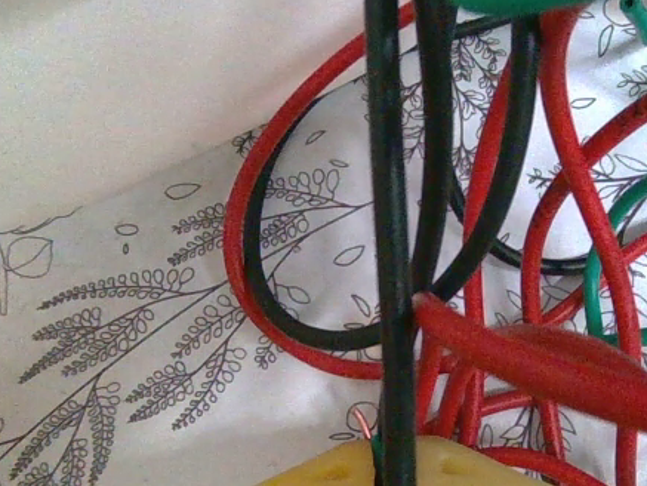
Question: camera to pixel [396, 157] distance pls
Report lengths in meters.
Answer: It's 0.059 meters away.

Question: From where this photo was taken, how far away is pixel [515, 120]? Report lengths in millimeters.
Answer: About 65 millimeters.

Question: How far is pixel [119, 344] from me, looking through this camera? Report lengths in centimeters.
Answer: 11.1 centimeters.

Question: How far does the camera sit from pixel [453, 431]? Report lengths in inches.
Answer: Somewhere near 3.8 inches.

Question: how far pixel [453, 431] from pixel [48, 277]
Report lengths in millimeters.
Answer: Best guess: 82 millimeters.

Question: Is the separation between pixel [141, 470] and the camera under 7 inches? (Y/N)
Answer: Y

